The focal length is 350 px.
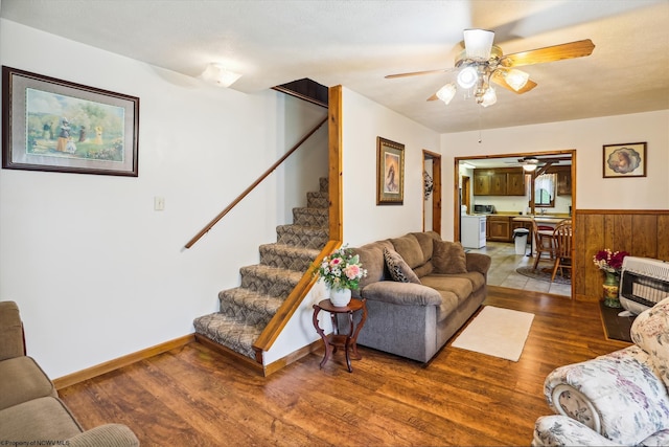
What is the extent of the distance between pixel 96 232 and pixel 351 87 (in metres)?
2.37

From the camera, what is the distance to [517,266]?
6602 millimetres

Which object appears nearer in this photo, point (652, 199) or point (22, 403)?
point (22, 403)

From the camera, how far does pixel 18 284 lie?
86.3 inches

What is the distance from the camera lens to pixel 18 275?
2189 millimetres

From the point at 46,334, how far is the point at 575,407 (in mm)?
2966

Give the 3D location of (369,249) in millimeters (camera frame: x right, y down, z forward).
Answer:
(321, 240, 3215)

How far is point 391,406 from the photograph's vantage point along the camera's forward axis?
7.08 feet

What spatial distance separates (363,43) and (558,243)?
4868 millimetres

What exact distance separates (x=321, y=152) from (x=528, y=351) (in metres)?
3.16

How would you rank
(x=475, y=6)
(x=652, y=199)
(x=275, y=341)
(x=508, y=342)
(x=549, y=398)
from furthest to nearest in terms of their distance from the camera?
(x=652, y=199) > (x=508, y=342) > (x=275, y=341) > (x=475, y=6) > (x=549, y=398)

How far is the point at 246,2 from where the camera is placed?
5.96ft

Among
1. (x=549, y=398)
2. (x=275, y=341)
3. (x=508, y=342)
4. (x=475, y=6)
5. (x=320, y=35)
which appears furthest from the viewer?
(x=508, y=342)

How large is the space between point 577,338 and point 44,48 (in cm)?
474

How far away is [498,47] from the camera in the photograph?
85.6 inches

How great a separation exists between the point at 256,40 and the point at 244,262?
2.09 meters

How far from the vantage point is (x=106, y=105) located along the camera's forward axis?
2520 mm

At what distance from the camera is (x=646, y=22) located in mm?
2012

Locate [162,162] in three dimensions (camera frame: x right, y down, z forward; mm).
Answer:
(-1402, -494, 2859)

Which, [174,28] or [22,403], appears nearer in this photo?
[22,403]

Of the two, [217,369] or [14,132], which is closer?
[14,132]

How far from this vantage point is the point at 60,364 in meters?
2.37

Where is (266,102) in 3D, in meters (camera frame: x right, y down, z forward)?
(-0.73, -1.29, 3.72)
